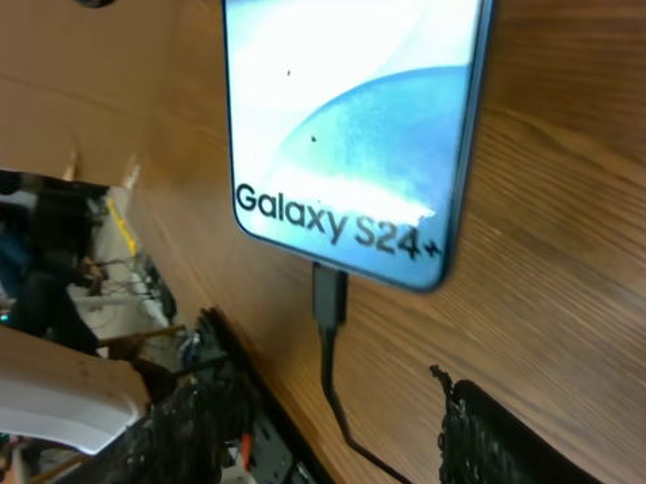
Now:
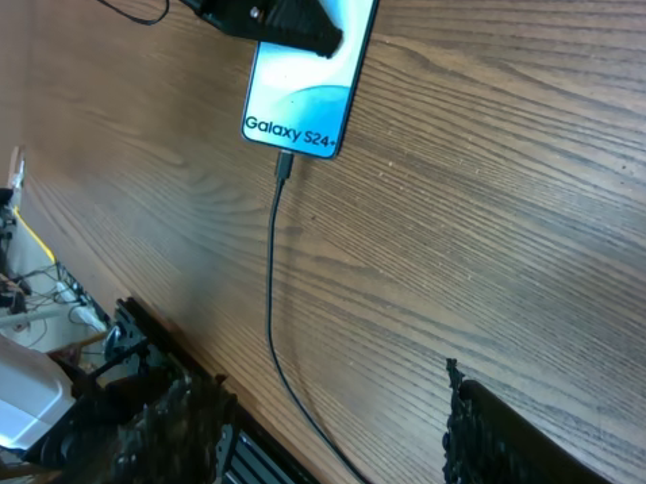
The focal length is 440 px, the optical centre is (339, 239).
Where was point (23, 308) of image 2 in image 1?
[99, 292]
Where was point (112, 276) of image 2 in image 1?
[199, 286]
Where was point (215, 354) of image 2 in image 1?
[286, 382]
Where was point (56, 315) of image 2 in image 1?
[126, 304]
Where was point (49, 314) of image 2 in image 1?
[120, 301]
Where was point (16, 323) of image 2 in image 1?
[91, 305]
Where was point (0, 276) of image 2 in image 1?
[86, 259]
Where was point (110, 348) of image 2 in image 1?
[187, 354]
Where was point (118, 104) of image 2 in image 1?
hidden
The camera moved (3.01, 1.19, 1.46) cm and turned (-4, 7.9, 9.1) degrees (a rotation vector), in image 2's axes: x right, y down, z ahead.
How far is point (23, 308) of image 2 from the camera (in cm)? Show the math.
Same point in image 1: (99, 292)
Lens distortion: small
Without the rotation = (99, 292) rotated by (4, -7.9, -9.1) degrees = (27, 310)
Parallax in x = 27 - 23 = 4 px, too small to triangulate
Depth ≈ 280.5 cm
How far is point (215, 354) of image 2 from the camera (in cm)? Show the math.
Same point in image 1: (286, 382)
Lens distortion: small
Without the rotation = (286, 382) rotated by (4, -7.9, -9.1) degrees = (246, 363)
Parallax in x = 246 - 215 = 31 px
Pixels from centre = 246 - 339 = -93 px
Depth = (focal length × move right - pixels from centre × move ahead) / parallax = (440 × 3.01 - (-93) × 1.46) / 31 = (1324.4 - (-135.78)) / 31 = 1460.18 / 31 = 47.1 cm
